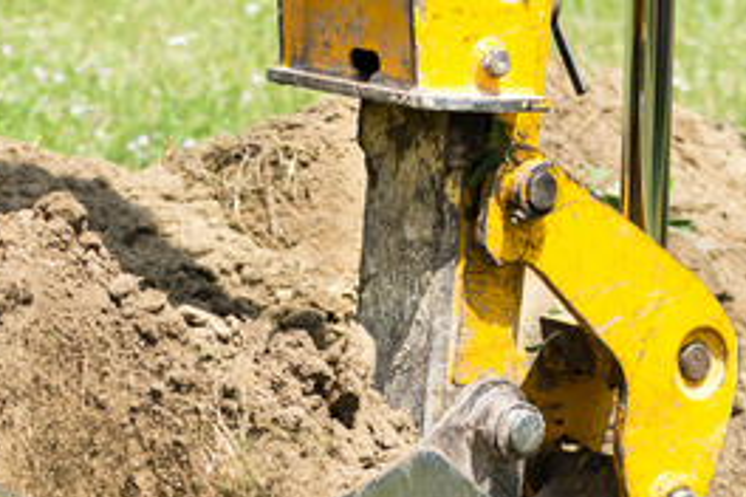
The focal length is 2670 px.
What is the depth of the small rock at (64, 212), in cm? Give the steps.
Edge pixels: (35, 202), (87, 223)
True size ≈ 10.5 cm
Size in the image = √((87 − 35)² + (223 − 202)²) = 56 px
Distance from the camera = focal length × true size / size in the image = 2670 × 10.5 / 56 = 500.6 cm
